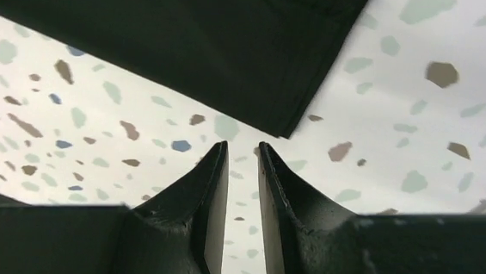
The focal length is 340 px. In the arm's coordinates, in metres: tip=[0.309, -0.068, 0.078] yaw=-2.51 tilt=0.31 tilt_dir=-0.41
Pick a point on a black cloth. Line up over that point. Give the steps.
Black cloth: at (230, 0)
Spot straight below the gripper: (262, 72)
Offset right in the picture: about -0.018 m
Offset up in the picture: about 0.043 m
Picture right, in the arm's axes = (cos(yaw), sin(yaw)) = (cos(-2.51), sin(-2.51)) = (-0.807, -0.590)
Picture up, in the arm's axes = (-sin(yaw), cos(yaw)) = (0.590, -0.807)
Move = offset right * picture right + offset up * picture up = -0.018 * (-0.807, -0.590) + 0.043 * (0.590, -0.807) = (0.040, -0.024) m
Target = tip + move = (0.309, -0.068) + (0.040, -0.024) = (0.349, -0.092) m
Length of the move = sqrt(0.040^2 + (-0.024)^2) = 0.047 m
Lined up before moving (within 0.02 m)? 0.047 >= 0.02, so no
